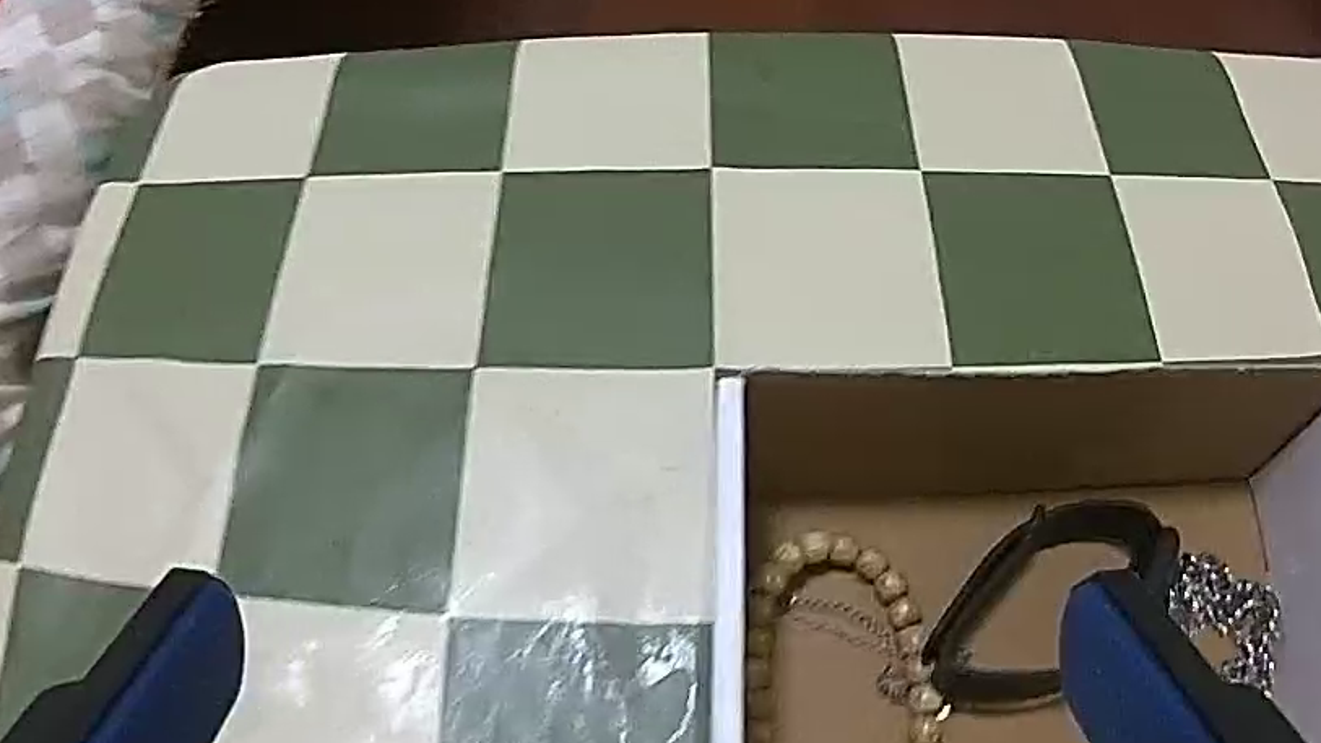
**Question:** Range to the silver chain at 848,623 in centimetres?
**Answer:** 26.0 centimetres.

